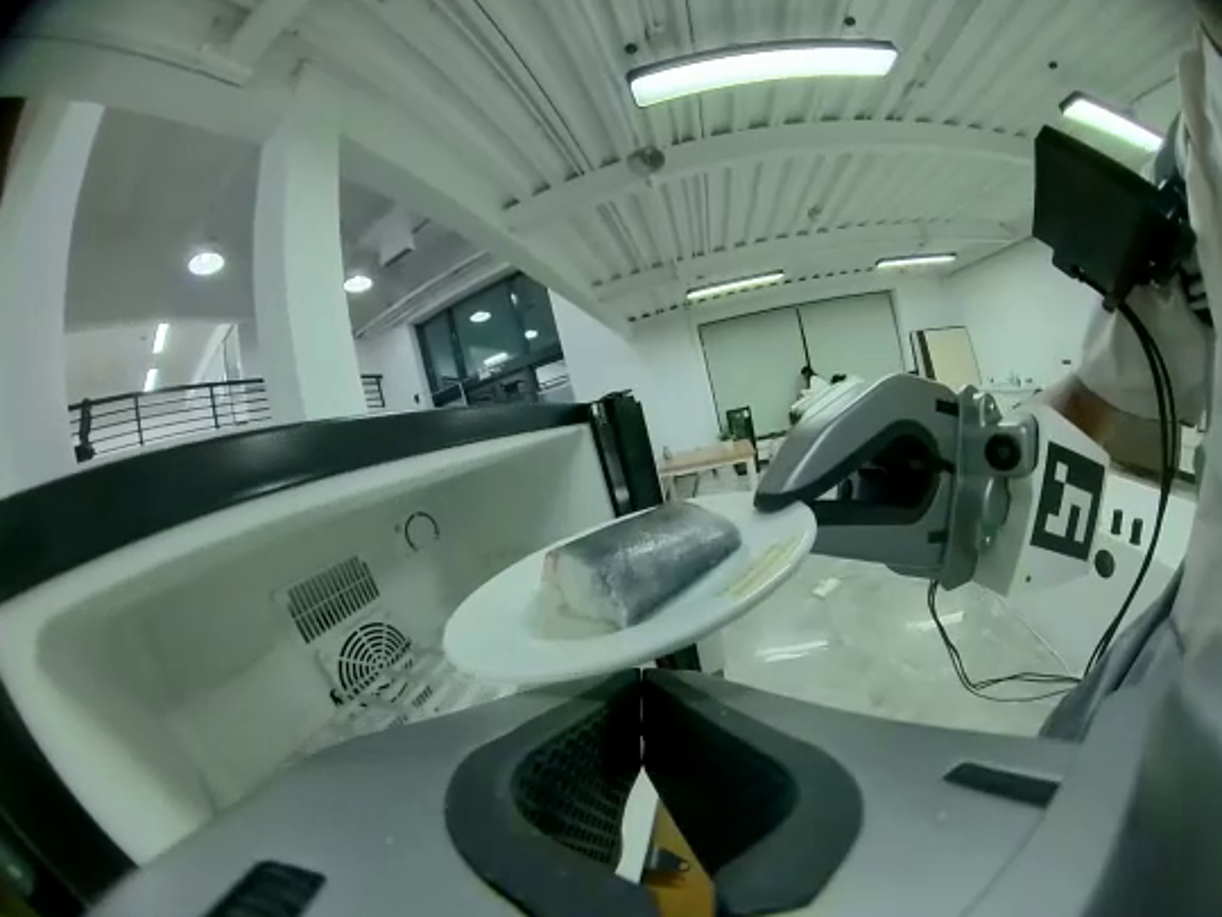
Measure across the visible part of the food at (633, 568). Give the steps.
Physical span ≈ 7.2 cm
Endpoints: (559, 600), (734, 527)
Apparent span = √((734 − 559)² + (600 − 527)²) = 190 px
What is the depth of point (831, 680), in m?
1.300
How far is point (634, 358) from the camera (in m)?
5.436
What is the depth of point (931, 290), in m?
4.042
